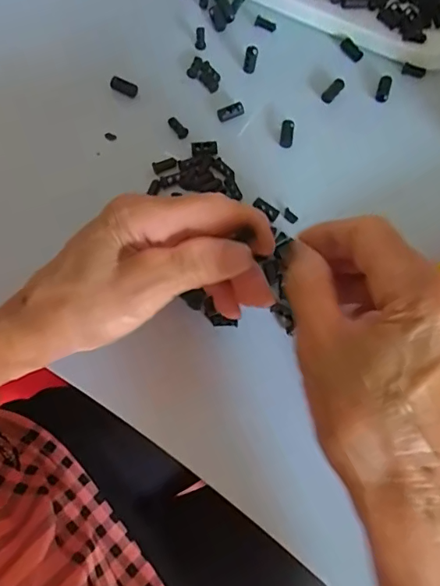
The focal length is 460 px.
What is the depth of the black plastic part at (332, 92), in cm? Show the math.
Opposite edges: (343, 79), (322, 101)
Real size ~ 2.2 cm
Apparent size = sqrt((343 - 322)**2 + (101 - 79)**2) = 30 px
Depth = focal length * real size / apparent size = 460 * 2.2 / 30 = 33.7 cm
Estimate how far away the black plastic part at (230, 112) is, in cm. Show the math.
Opposite edges: (217, 117), (243, 106)
Real size ~ 2.0 cm
Apparent size = sqrt((243 - 217)**2 + (117 - 106)**2) = 28 px
Depth = focal length * real size / apparent size = 460 * 2.0 / 28 = 32.9 cm
